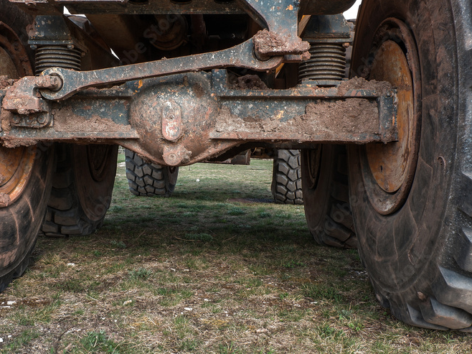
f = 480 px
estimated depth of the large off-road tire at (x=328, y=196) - 2.7 metres
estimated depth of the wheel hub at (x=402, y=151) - 1.7 metres
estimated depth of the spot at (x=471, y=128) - 1.3 metres
